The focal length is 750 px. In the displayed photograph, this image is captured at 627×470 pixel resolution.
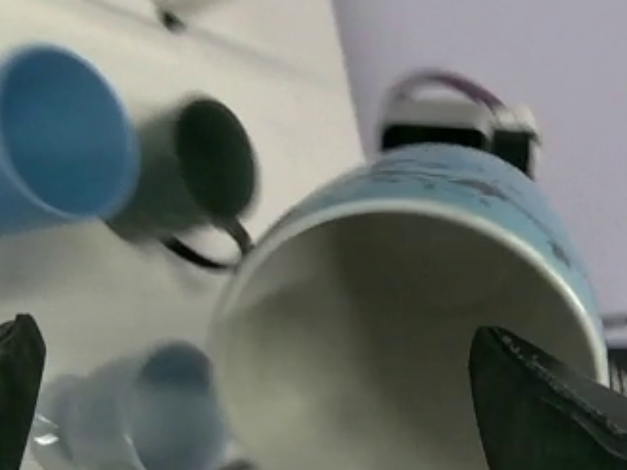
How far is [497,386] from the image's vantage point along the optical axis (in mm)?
135

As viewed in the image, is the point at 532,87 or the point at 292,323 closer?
the point at 292,323

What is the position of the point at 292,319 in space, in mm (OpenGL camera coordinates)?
(-5, -21, -189)

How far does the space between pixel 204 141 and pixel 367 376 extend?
1.189ft

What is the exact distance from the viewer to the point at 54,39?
53.2cm

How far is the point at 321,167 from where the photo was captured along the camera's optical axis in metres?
0.82

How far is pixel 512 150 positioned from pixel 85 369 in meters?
0.33

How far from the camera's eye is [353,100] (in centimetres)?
97.7

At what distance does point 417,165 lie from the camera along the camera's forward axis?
0.17m

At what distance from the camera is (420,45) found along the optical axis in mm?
929

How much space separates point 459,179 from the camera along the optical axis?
15.7 cm

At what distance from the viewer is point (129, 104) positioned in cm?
58.4

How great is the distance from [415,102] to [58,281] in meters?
0.29

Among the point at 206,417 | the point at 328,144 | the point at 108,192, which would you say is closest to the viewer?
the point at 108,192

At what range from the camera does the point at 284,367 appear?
0.606 feet

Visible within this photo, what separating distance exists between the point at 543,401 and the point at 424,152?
9.7cm

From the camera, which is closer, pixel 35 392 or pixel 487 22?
pixel 35 392

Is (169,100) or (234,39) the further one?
(234,39)

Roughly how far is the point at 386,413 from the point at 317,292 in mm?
36

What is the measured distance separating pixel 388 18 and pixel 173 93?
1.349 feet

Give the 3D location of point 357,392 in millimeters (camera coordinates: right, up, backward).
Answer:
(11, -41, -196)

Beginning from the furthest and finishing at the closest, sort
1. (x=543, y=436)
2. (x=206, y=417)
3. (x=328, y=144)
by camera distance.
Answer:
(x=328, y=144), (x=206, y=417), (x=543, y=436)

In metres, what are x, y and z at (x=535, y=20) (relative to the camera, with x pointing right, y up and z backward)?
(0.250, 0.242, -0.857)
